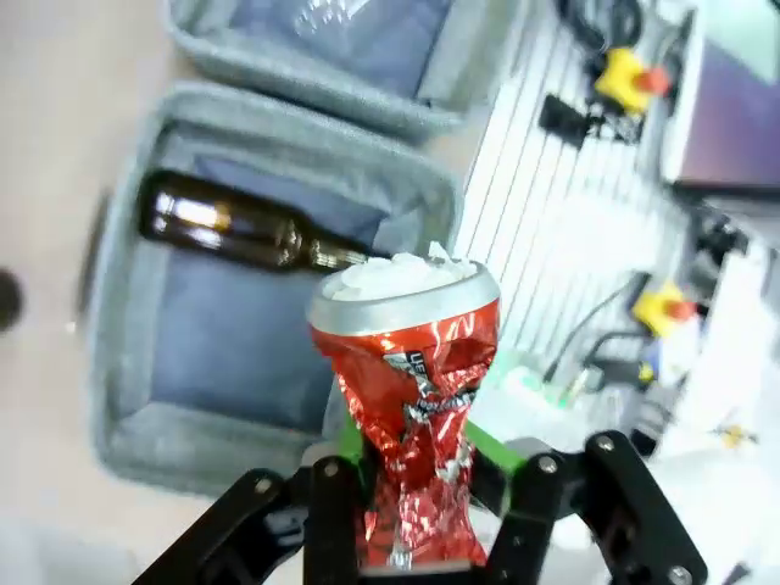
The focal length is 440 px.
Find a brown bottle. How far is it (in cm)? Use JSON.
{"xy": [196, 213], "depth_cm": 26.0}
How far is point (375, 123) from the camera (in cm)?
27.9
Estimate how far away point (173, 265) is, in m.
0.314
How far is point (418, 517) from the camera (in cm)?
11.3
